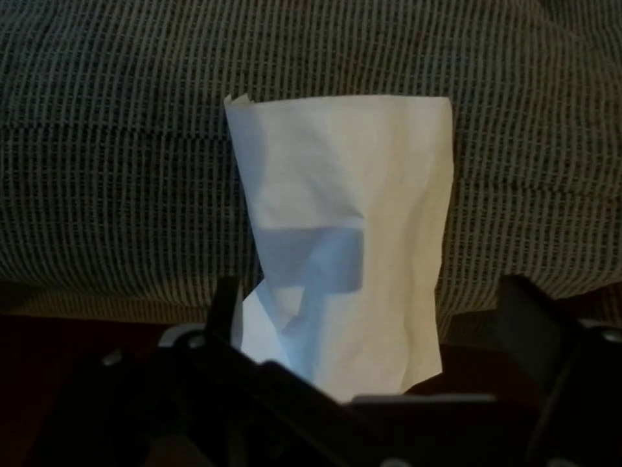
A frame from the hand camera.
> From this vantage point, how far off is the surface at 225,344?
Depth: 0.112 meters.
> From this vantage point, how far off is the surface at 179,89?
Depth: 0.259 meters.
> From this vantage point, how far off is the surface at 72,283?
Depth: 0.291 meters.
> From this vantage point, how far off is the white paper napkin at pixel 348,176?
Depth: 0.225 meters.
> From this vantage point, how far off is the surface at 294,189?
Depth: 0.230 meters.
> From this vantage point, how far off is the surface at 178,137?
Depth: 0.259 meters.
